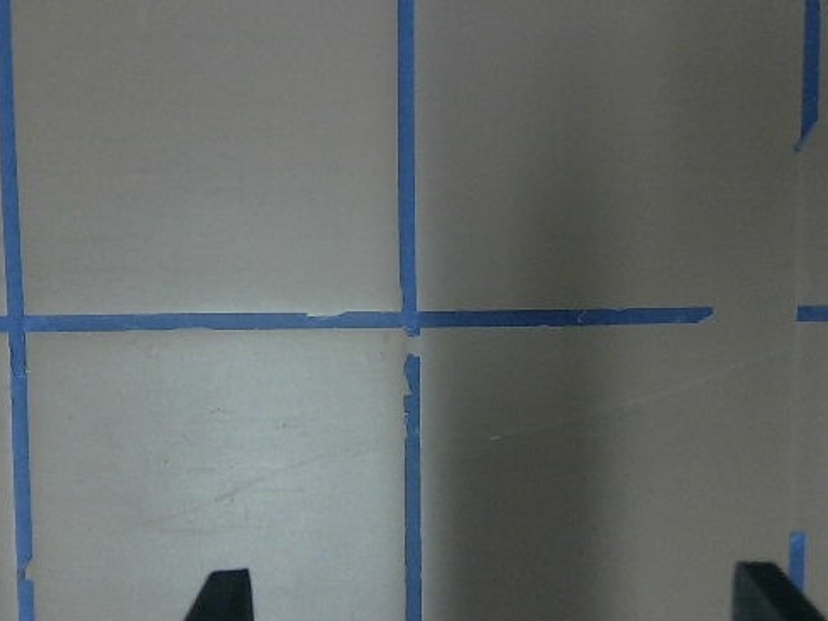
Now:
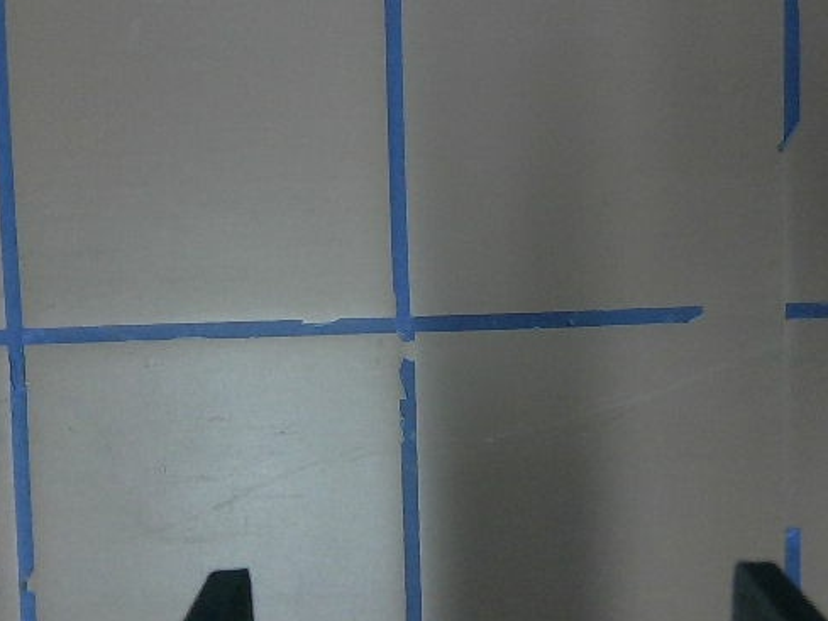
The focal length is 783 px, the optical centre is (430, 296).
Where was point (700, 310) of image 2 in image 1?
[710, 311]
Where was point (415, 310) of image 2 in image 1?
[421, 305]
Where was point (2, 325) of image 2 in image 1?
[3, 312]
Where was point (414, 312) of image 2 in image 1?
[420, 307]
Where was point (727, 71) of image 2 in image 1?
[745, 68]
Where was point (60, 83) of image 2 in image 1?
[64, 67]
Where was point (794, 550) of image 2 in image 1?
[799, 554]
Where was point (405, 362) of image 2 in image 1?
[410, 358]
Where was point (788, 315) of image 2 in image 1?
[800, 318]
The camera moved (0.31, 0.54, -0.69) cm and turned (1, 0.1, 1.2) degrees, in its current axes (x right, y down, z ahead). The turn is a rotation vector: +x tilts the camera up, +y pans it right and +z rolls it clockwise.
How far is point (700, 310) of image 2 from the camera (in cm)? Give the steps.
Match in image 1: (710, 311)
Lens distortion: small
Corrected for the turn = (710, 311) rotated by (-1, -0.1, -1.2) degrees = (709, 319)
Disparity in x = 709 - 700 = 9 px, too small to triangulate
Depth ≈ 49.0 cm
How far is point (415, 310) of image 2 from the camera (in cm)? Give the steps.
Match in image 1: (421, 305)
Lens distortion: small
Corrected for the turn = (421, 305) rotated by (-1, -0.1, -1.2) degrees = (420, 319)
Disparity in y = 319 - 310 = 9 px, too small to triangulate
Depth ≈ 48.9 cm
